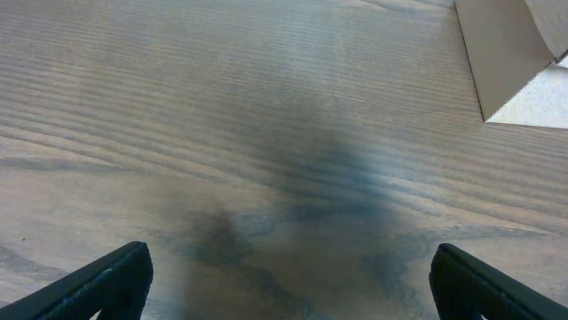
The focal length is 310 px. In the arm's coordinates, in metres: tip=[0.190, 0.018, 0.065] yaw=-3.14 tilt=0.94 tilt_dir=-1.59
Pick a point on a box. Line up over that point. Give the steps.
Box: at (523, 18)
Where the gripper would land: (282, 281)
Offset right in the image ≈ 0.141 m
Offset up in the image ≈ 0.143 m
Image right, in the arm's axes = (cos(yaw), sin(yaw)) = (cos(-3.14), sin(-3.14)) = (-1.000, -0.002)
Image up, in the arm's axes = (-sin(yaw), cos(yaw)) = (0.002, -1.000)
Move = offset right · image right + offset up · image up = 0.141 · (-1.000, -0.002) + 0.143 · (0.002, -1.000) = (-0.141, -0.143) m
New position = tip + move = (0.190, 0.018) + (-0.141, -0.143) = (0.049, -0.125) m
Length of the move = √((-0.141)² + (-0.143)²) = 0.201 m
Lined up to begin with (within 0.02 m)? 0.201 ≥ 0.02, so no
